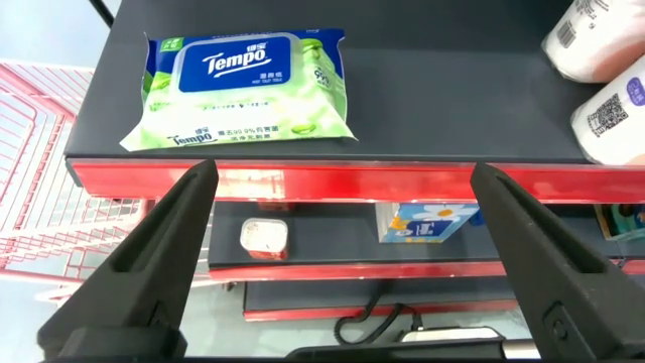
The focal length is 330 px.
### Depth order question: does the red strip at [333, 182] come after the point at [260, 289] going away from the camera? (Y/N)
N

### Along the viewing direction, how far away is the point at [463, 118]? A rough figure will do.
around 35 centimetres

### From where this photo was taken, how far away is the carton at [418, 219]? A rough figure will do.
around 61 centimetres

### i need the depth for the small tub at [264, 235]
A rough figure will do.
around 67 centimetres

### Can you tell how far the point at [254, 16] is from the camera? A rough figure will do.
around 41 centimetres

